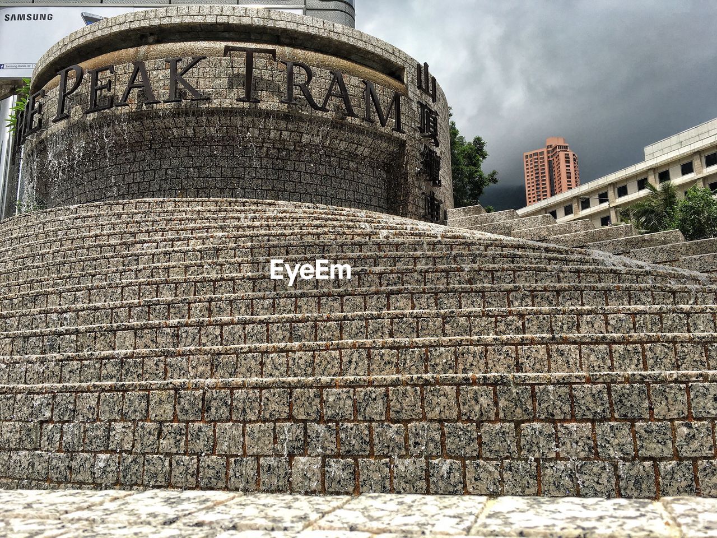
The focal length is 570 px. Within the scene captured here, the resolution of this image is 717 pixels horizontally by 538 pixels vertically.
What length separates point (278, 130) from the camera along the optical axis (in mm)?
13797

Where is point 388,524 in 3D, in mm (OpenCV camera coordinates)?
(135, 1155, 2562)

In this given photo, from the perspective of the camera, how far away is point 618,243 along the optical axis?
9.80 metres

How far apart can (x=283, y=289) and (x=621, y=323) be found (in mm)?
3332

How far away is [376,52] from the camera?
1551cm

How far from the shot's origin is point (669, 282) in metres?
6.67

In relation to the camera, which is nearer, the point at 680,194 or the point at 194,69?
the point at 194,69

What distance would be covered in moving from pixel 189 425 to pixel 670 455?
10.1 ft

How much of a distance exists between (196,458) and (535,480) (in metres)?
2.21

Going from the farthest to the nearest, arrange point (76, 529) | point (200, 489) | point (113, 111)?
point (113, 111)
point (200, 489)
point (76, 529)

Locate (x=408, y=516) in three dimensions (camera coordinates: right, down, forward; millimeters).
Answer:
(239, 1194, 2740)

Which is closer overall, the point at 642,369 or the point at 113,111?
the point at 642,369

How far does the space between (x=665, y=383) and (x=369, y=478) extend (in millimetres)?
1897

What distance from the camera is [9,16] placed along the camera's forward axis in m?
26.6

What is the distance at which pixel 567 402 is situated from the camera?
11.4ft

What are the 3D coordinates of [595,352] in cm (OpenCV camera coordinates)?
(166, 58, 397)

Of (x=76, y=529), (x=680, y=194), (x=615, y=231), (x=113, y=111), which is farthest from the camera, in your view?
(x=680, y=194)

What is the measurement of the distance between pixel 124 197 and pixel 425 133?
26.9 feet

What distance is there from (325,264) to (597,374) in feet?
11.8

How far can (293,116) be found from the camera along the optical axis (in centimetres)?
1380

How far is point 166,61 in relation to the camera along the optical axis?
44.8 feet

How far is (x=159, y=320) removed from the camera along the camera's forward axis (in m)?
5.59
